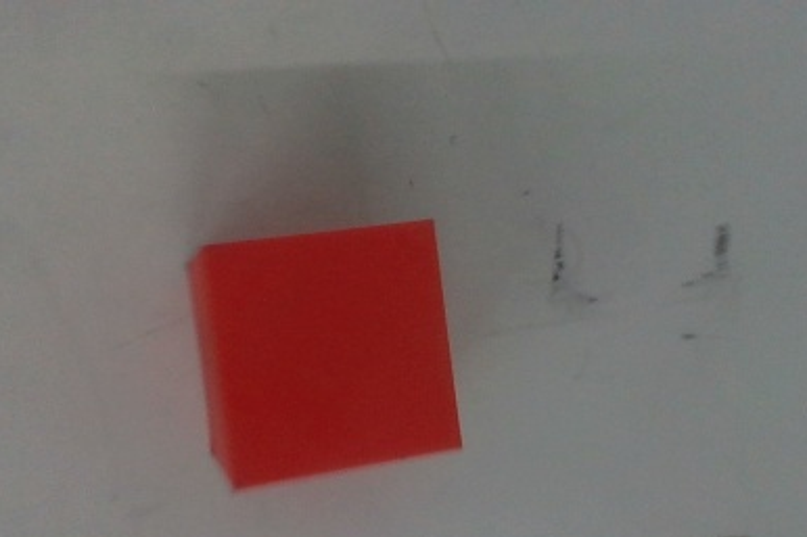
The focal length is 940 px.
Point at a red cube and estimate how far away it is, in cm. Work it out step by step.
Position in the image: (318, 304)
Opposite edges: (309, 234), (339, 466)
Apparent size = sqrt((339 - 309)^2 + (466 - 234)^2) = 234 px
Physical size ≈ 4.8 cm
Depth = focal length * physical size / apparent size = 940 * 4.8 / 234 = 19.3 cm
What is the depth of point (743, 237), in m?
0.271
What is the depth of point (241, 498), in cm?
24.0
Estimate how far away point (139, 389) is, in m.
0.231
